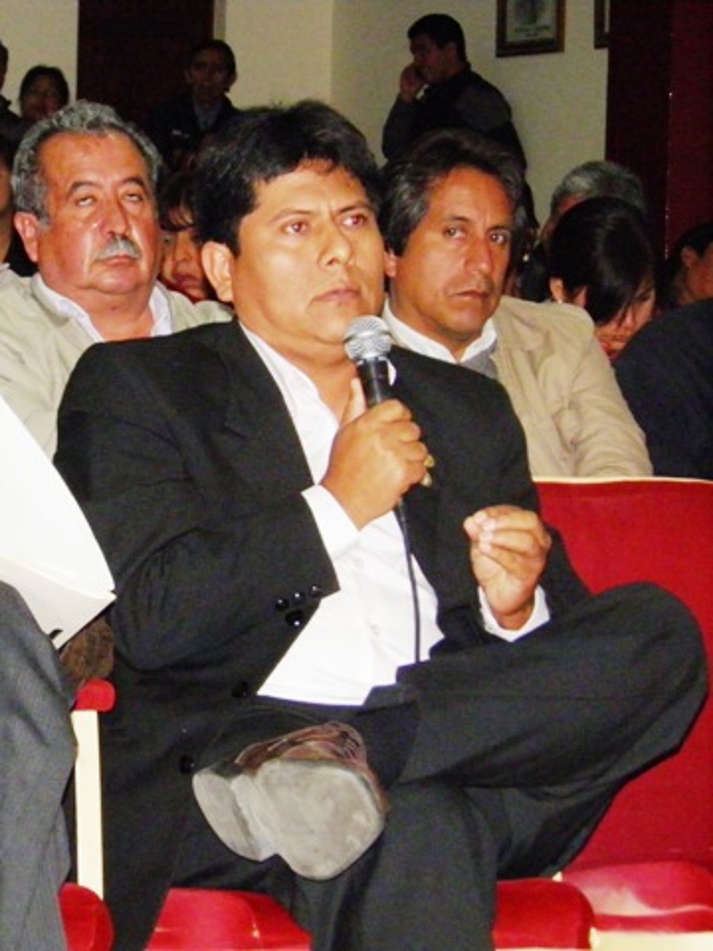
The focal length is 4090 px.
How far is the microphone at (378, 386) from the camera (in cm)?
424.3
